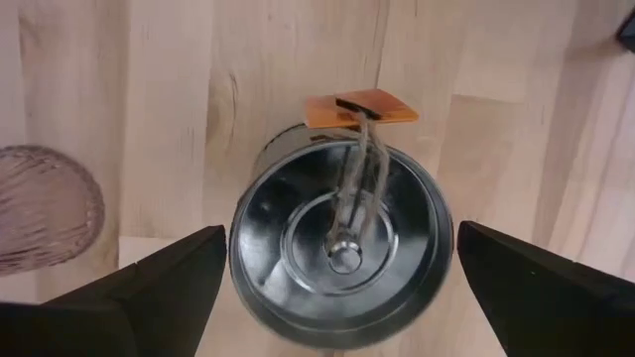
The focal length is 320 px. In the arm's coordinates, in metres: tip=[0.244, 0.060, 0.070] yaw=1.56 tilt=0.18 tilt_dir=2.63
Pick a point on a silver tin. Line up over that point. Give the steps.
Silver tin: at (341, 247)
Spot straight below the gripper: (345, 235)
Error right in the picture ≈ -0.002 m
Error up in the picture ≈ -0.002 m
Picture right, in the arm's axes = (cos(yaw), sin(yaw)) = (cos(1.56), sin(1.56)) = (0.011, 1.000)
Picture up, in the arm's axes = (-sin(yaw), cos(yaw)) = (-1.000, 0.011)
Move = error right * picture right + error up * picture up = -0.002 * (0.011, 1.000) + (-0.002) * (-1.000, 0.011) = (0.002, -0.002) m
Goal = tip + move = (0.244, 0.060) + (0.002, -0.002) = (0.246, 0.058) m
Distance to move = sqrt(0.002^2 + (-0.002)^2) = 0.003 m
Already lined up (within 0.02 m)? 0.003 < 0.02, so yes
